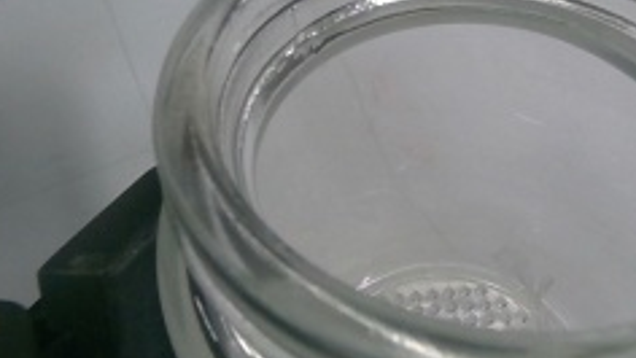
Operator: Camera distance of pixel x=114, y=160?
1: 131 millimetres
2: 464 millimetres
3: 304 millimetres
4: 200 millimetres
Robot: 3
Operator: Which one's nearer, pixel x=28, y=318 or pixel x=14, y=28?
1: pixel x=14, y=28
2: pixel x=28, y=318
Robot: 2
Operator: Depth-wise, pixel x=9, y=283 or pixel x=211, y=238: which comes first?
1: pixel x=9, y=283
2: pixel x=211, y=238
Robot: 2
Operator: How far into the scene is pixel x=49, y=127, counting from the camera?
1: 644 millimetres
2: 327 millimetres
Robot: 2
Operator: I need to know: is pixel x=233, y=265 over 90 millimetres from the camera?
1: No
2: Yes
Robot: 1
